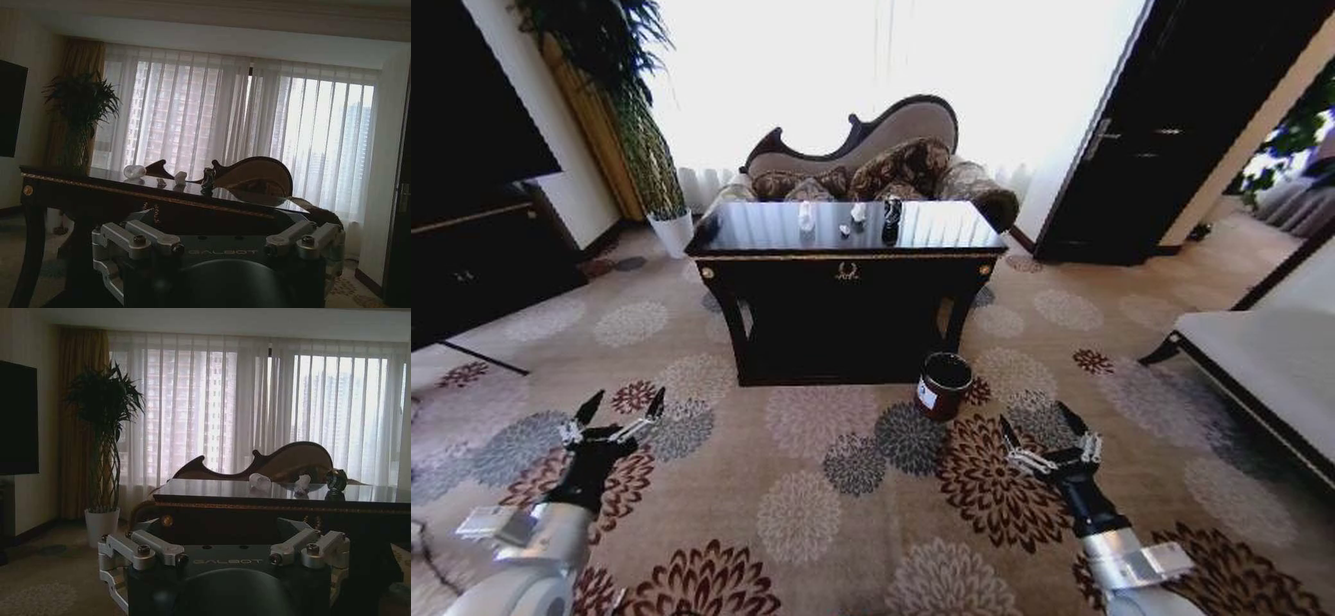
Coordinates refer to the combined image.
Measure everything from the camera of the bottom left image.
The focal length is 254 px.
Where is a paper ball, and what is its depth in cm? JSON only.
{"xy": [301, 482], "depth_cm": 114.0}
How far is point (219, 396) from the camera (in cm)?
311.9
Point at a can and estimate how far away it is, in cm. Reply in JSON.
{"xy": [336, 479], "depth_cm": 111.7}
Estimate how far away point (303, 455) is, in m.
2.531
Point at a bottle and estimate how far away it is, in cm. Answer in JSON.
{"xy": [259, 480], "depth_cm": 106.5}
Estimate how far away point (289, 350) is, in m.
3.110
